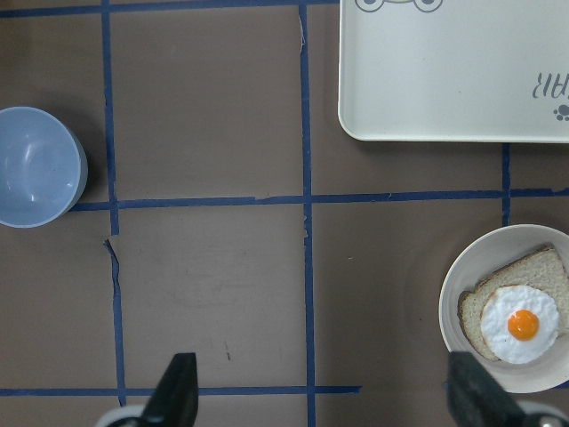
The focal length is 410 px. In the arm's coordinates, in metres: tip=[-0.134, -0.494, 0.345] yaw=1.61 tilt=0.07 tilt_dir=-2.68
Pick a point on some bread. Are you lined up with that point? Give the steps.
Bread: at (540, 270)
Where the gripper would land: (305, 250)
Error right in the picture ≈ 0.274 m
Error up in the picture ≈ -0.024 m
Picture right, in the arm's axes = (cos(yaw), sin(yaw)) = (cos(1.61), sin(1.61)) = (-0.039, 0.999)
Picture up, in the arm's axes = (-sin(yaw), cos(yaw)) = (-0.999, -0.039)
Move = error right * picture right + error up * picture up = 0.274 * (-0.039, 0.999) + (-0.024) * (-0.999, -0.039) = (0.013, 0.275) m
Target = tip + move = (-0.134, -0.494) + (0.013, 0.275) = (-0.121, -0.219) m
Length of the move = sqrt(0.013^2 + 0.275^2) = 0.275 m
Lined up (within 0.02 m)? 0.275 >= 0.02, so no
